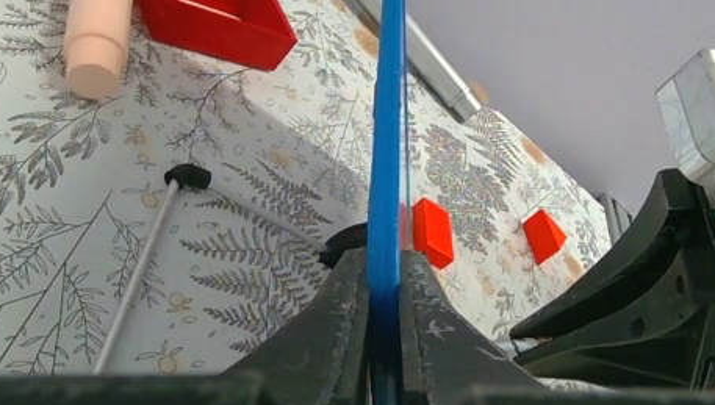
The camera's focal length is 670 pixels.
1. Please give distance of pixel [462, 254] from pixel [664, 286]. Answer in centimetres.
26.1
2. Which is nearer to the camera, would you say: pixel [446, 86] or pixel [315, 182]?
pixel [315, 182]
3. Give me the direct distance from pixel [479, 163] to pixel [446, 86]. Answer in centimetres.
8.7
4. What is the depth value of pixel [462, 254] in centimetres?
50.6
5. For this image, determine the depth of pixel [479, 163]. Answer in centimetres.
63.2
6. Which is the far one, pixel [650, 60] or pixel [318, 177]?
pixel [650, 60]
